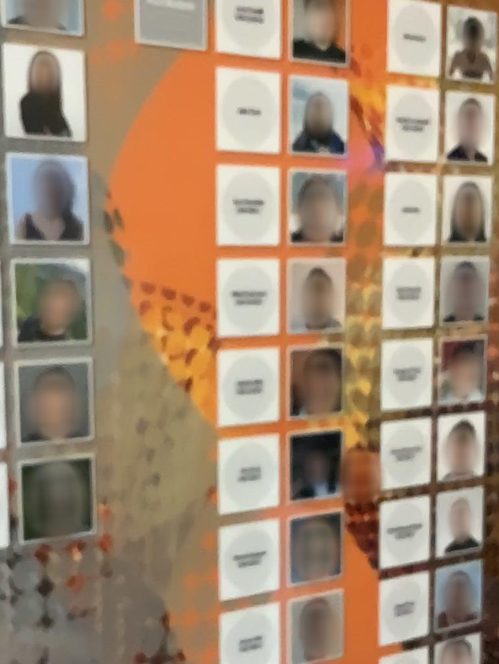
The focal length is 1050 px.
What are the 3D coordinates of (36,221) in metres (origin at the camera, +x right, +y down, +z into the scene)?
(-0.18, -0.10, 0.90)

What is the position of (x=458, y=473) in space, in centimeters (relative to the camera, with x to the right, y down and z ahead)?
(24, 16, 122)

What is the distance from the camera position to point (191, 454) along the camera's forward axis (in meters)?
1.00

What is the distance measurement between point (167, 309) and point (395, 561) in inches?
16.2

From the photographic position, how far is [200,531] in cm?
101

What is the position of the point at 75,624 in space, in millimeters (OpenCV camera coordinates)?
(-160, 269, 940)

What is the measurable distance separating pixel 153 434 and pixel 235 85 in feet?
1.12

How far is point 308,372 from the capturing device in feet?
3.55

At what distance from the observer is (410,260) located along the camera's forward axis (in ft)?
3.81

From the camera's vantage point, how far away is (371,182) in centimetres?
112

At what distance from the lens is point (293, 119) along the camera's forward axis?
1060mm

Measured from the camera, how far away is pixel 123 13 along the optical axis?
946 millimetres

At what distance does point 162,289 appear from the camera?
3.22 ft

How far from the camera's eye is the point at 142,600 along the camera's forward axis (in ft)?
3.22
